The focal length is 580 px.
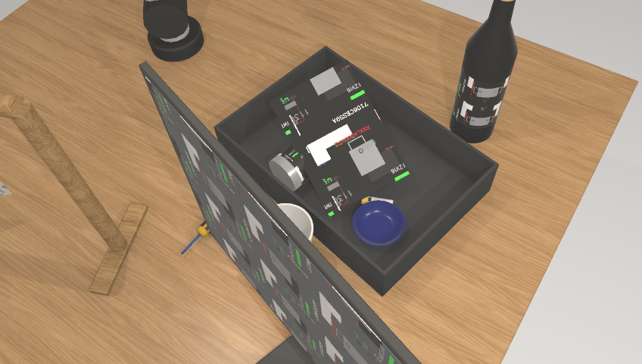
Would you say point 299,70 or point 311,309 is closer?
point 311,309

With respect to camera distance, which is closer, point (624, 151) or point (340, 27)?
point (340, 27)

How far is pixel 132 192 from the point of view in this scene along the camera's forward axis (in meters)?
0.98

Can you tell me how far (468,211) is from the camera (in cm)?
93.0

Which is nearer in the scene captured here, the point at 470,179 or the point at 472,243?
the point at 472,243

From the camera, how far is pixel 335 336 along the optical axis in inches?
20.03

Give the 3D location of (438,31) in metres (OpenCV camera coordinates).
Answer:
(0.237, -0.302, 1.163)

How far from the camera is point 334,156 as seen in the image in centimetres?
92.5

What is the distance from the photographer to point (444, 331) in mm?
825

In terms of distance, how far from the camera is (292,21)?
1.20 m

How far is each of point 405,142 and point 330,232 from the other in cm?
25.1

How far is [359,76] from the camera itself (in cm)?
102.0

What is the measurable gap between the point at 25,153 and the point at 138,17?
0.38m

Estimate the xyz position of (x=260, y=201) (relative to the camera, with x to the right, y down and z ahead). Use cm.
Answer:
(-4.7, 1.5, 45.0)

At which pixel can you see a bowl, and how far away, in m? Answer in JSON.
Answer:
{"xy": [378, 223], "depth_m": 0.919}

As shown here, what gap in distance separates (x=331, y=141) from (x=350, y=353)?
1.580 ft

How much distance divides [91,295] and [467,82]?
66.4cm

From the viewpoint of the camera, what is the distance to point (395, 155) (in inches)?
36.10
